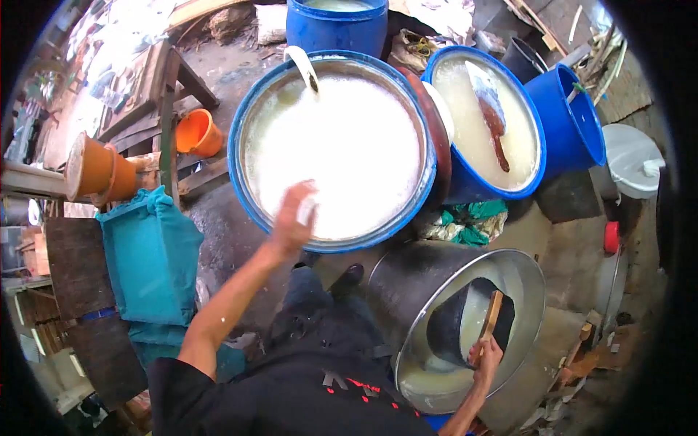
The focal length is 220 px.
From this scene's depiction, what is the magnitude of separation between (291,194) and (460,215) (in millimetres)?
1184

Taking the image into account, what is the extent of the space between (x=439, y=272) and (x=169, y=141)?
58.26 inches

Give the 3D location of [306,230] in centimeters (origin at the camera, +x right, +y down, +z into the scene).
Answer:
(-5.2, 2.3, 40.8)

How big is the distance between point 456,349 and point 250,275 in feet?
1.823

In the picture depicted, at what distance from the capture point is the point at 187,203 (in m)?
1.387

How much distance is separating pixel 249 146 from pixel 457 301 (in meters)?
0.786

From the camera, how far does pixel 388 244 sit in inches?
57.08

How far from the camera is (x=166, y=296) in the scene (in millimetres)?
651

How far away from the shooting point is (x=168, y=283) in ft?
2.169

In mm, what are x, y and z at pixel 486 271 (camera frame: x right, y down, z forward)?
(619, 223, 737)

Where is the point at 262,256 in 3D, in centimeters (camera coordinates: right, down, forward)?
(-13.7, 7.3, 39.9)

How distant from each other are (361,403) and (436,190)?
0.681 metres

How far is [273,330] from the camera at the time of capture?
40.7cm

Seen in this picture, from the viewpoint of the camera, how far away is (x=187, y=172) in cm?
155.3

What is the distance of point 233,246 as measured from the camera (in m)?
1.408

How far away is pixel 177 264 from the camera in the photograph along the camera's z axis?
0.694m

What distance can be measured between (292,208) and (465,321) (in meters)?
0.602

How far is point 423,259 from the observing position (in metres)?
0.925
